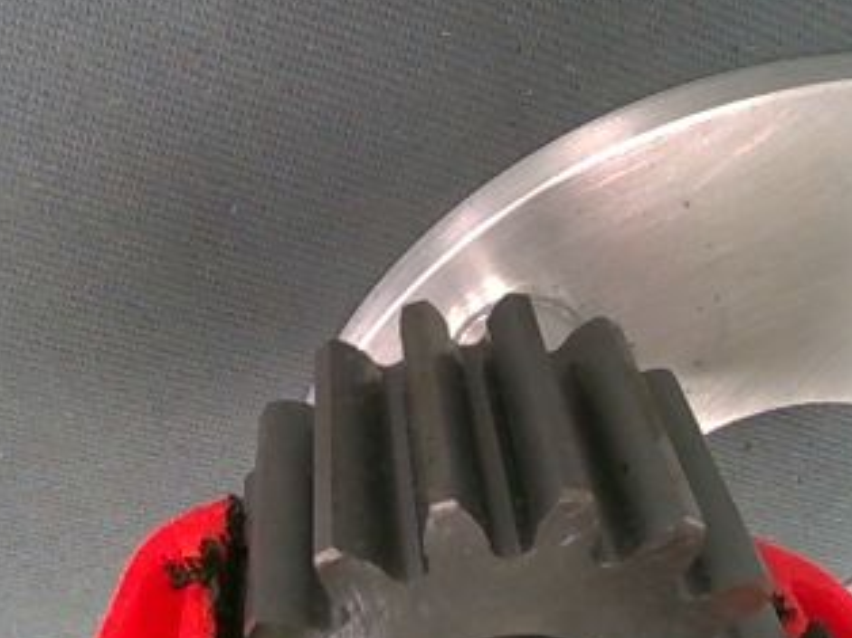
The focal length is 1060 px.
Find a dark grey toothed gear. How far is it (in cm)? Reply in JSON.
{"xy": [511, 590], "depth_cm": 7.3}
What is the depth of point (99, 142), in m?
0.112
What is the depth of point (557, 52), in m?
0.111
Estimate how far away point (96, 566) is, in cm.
14.6
